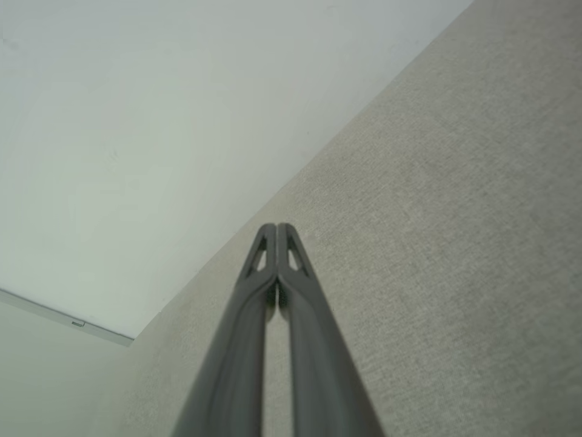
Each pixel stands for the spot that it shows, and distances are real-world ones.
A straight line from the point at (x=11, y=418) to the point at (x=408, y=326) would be 107.2 centimeters long.
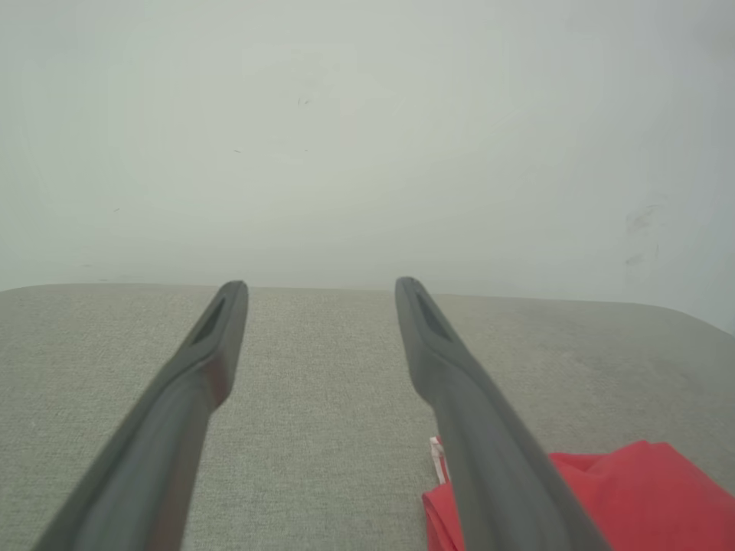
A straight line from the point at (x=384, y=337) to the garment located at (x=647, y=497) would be 25.1 centimeters long.
